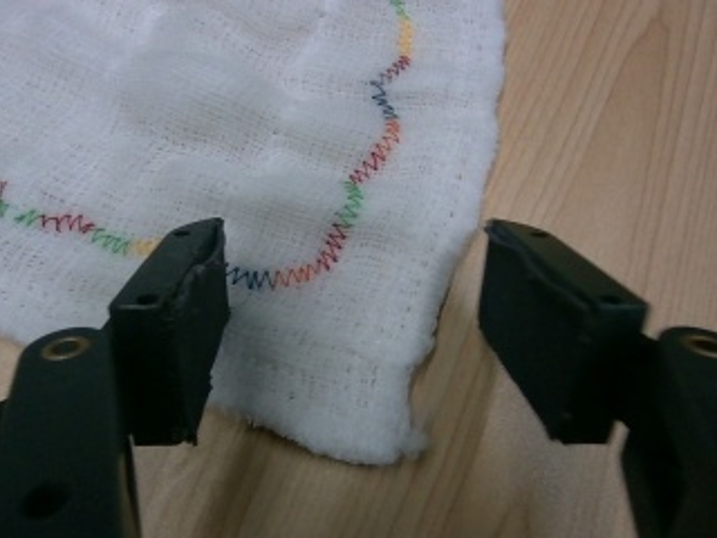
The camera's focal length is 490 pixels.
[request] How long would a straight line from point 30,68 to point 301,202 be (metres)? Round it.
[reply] 0.08 metres
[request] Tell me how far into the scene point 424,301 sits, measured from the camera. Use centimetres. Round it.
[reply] 11 centimetres
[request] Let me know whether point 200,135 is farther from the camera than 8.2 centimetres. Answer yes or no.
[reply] yes
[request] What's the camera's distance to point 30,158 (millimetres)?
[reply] 115 millimetres
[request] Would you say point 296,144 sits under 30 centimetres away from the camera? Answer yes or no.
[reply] yes
